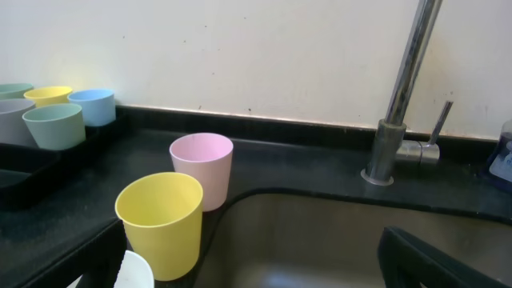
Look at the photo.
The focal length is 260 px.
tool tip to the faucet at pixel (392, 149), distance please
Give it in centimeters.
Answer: 34.0 cm
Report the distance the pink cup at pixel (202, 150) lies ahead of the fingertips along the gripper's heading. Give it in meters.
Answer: 0.241 m
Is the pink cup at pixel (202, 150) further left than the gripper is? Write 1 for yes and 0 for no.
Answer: 1
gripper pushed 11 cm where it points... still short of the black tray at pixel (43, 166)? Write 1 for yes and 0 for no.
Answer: 1
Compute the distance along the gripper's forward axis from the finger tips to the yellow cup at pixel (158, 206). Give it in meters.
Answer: 0.134 m
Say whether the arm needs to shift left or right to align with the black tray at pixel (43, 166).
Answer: left
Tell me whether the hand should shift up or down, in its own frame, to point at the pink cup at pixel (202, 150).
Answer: down
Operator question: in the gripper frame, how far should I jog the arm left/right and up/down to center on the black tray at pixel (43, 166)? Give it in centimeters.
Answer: 28.7 cm to the left / 11.5 cm down
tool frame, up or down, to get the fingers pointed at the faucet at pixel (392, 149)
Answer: down
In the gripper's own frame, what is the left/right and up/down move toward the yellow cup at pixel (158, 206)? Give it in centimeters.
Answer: 10.2 cm to the left / 11.0 cm down
